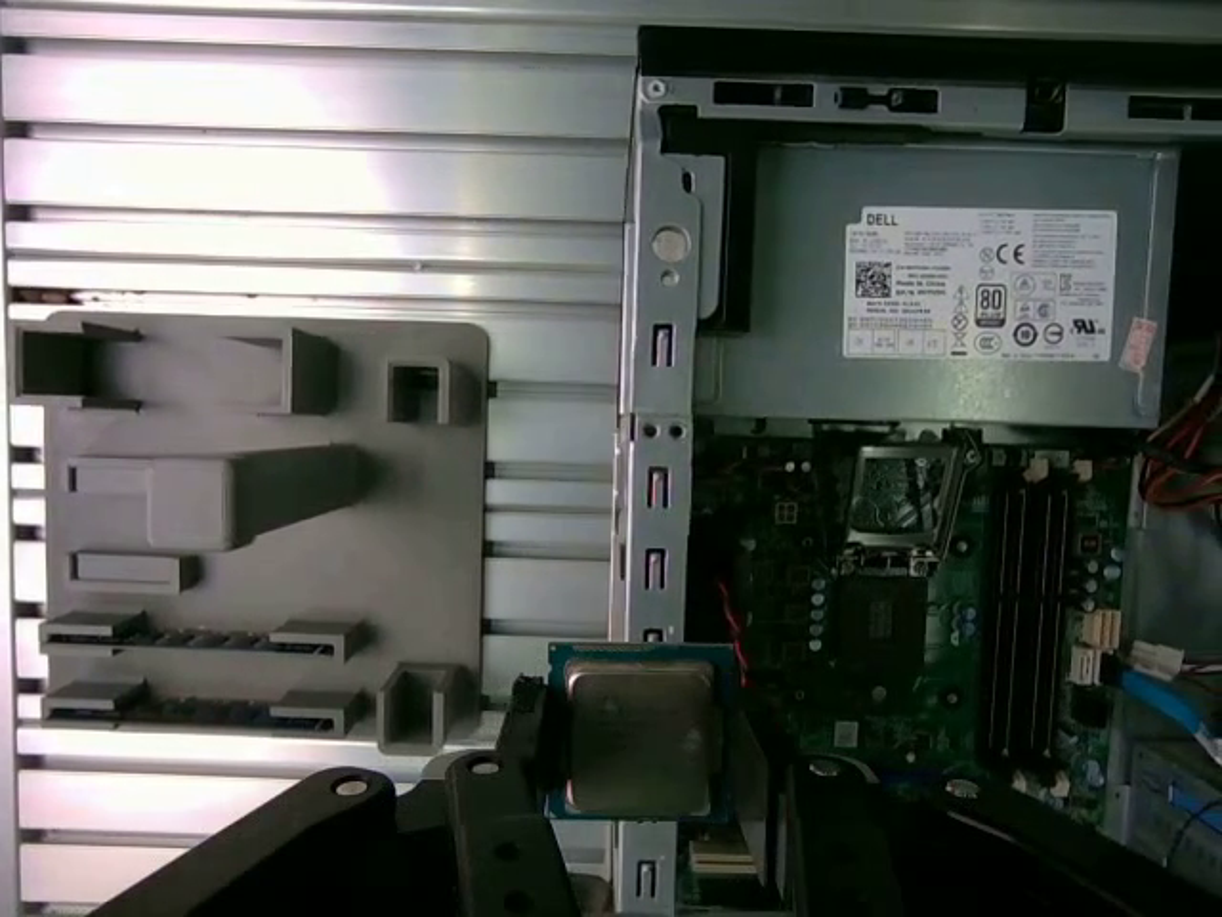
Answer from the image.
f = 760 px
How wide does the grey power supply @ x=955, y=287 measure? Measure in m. The real width of the grey power supply @ x=955, y=287 is roughly 0.08 m.
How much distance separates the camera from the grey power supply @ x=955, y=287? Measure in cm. The grey power supply @ x=955, y=287 lies at roughly 21 cm from the camera.
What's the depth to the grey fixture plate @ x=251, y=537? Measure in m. The grey fixture plate @ x=251, y=537 sits 0.25 m from the camera.
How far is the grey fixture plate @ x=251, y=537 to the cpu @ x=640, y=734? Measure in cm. A straight line from the grey fixture plate @ x=251, y=537 to the cpu @ x=640, y=734 would be 16 cm long.
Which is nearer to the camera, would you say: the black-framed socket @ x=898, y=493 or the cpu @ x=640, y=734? In the comparison between the black-framed socket @ x=898, y=493 and the cpu @ x=640, y=734, the closer to the camera is the cpu.
